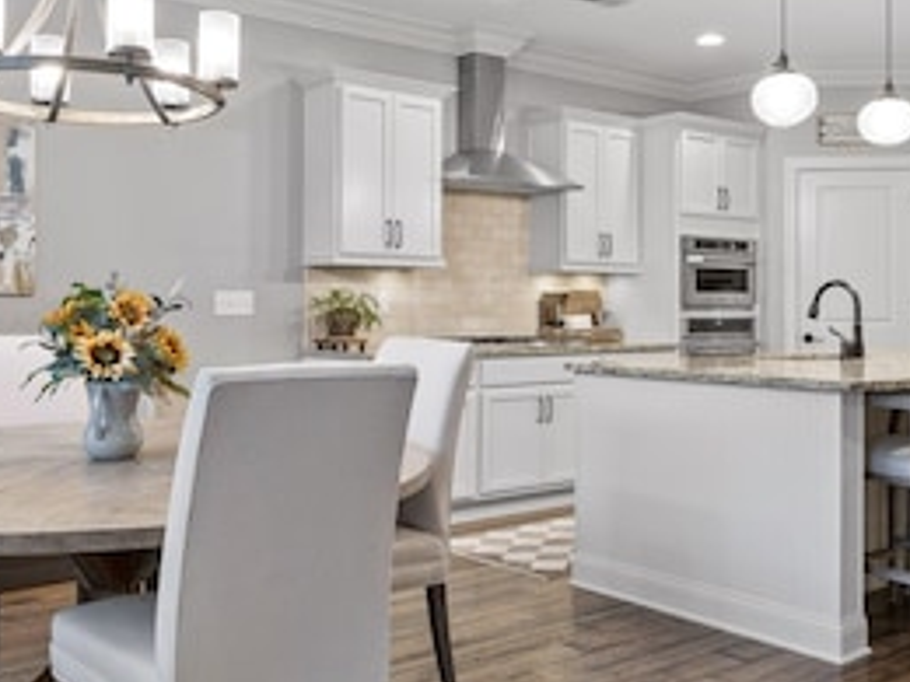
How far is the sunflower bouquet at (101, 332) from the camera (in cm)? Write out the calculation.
Endpoints: (36, 340), (184, 340)
Physical span: about 33.7 cm
Span in the image = 184 - 36 = 148 px
Focal length: about 1120 px
Depth = focal length * physical span / span in the image = 1120 * 33.7 / 148 = 255.0 cm
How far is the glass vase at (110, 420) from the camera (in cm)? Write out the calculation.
Endpoints: (114, 379), (114, 462)
Physical span: about 18.9 cm
Span in the image = 462 - 379 = 83 px
Depth = focal length * physical span / span in the image = 1120 * 18.9 / 83 = 255.0 cm
